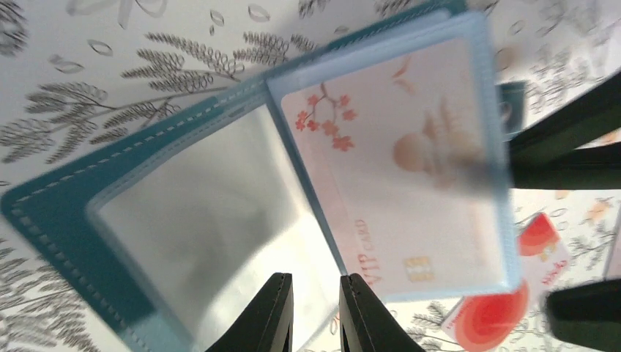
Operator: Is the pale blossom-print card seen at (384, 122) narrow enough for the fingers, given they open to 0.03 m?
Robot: no
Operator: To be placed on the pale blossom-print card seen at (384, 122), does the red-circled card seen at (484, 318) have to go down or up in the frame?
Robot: up
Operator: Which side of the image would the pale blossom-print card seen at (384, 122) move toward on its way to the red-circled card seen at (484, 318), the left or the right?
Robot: right
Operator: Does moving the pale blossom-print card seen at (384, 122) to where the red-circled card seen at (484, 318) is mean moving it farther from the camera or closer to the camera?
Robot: farther
